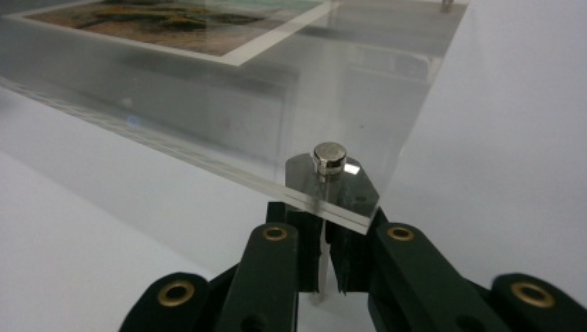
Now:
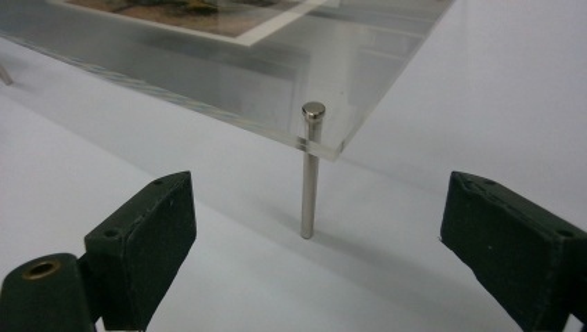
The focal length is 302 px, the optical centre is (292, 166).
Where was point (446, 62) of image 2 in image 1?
[461, 81]
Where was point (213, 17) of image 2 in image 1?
[196, 32]
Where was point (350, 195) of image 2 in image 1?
hidden
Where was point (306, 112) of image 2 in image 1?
[319, 158]
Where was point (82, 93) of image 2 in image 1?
[50, 123]
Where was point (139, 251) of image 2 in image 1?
on the gripper
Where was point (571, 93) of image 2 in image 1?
out of view
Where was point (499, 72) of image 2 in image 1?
[522, 90]
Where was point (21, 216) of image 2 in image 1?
out of view
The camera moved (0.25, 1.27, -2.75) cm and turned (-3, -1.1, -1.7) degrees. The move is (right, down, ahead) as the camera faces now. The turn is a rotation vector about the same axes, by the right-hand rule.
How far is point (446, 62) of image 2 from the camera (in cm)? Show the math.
Match in image 1: (461, 81)
Lens distortion: small
Without the rotation = (461, 81) rotated by (3, 1.1, 1.7) degrees = (474, 68)
Parallax in x = 474 - 446 = 28 px
Pixels from centre = 474 - 292 = 182 px
Depth = (focal length * move right - pixels from centre * move ahead) / parallax = (302 * 0.25 - 182 * (-2.75)) / 28 = (75.5 - (-500.5)) / 28 = 576 / 28 = 20.6 cm
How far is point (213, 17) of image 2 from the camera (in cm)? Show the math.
Match in image 1: (196, 32)
Lens distortion: small
Without the rotation = (196, 32) rotated by (3, 1.1, 1.7) degrees = (204, 11)
Parallax in x = 204 - 213 = -9 px, too small to triangulate
Depth by eye ≈ 19.0 cm
